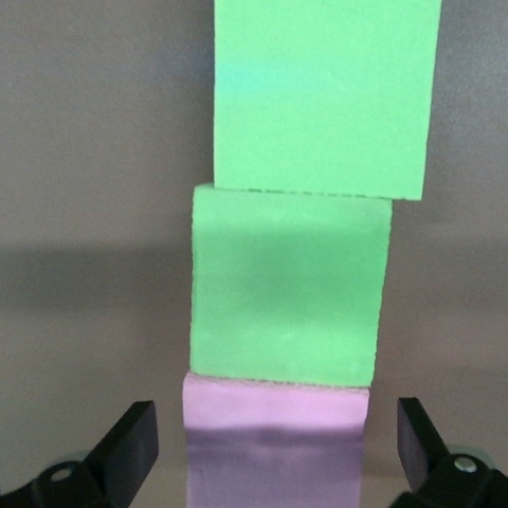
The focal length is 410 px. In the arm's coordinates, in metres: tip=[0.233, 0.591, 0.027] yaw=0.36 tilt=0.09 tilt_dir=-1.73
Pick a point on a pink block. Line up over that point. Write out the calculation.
Pink block: pixel (274, 446)
Where the gripper would land: (279, 404)
Offset right in the picture ~ 0.000 m
Offset up in the picture ~ -0.004 m
Picture right, in the arm's axes = (cos(yaw), sin(yaw)) = (cos(0.36), sin(0.36)) = (0.936, 0.352)
Picture up, in the arm's axes = (-sin(yaw), cos(yaw)) = (-0.352, 0.936)
Move = offset right * picture right + offset up * picture up = 0.000 * (0.936, 0.352) + (-0.004) * (-0.352, 0.936) = (0.001, -0.004) m
Target = tip + move = (0.233, 0.591) + (0.001, -0.004) = (0.234, 0.587) m
Distance to move = sqrt(0.001**2 + (-0.004)**2) = 0.004 m
Lined up to begin with (within 0.02 m)? 0.004 < 0.02, so yes
